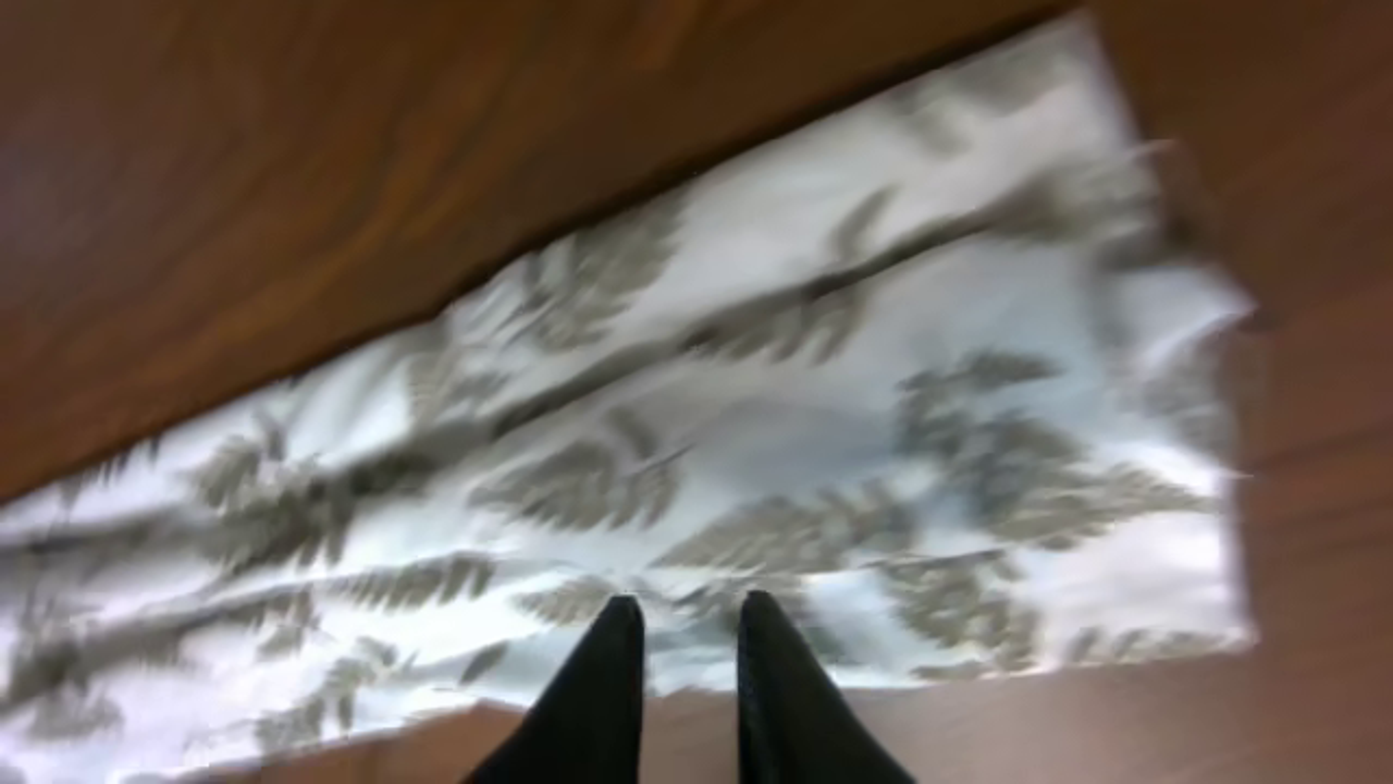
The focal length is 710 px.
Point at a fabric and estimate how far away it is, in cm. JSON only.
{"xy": [830, 390], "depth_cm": 25.6}
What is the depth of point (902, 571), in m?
0.283
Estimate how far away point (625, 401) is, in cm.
28.2
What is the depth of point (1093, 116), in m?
0.221
